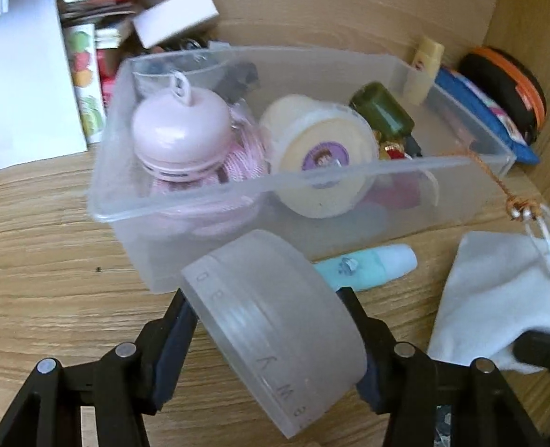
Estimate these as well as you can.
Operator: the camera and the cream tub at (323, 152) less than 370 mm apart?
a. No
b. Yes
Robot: b
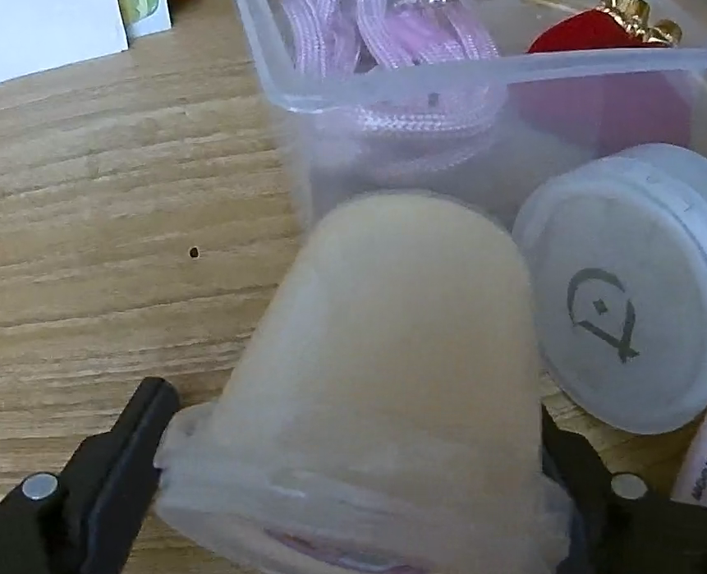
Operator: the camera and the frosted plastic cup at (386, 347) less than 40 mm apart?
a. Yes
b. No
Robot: b
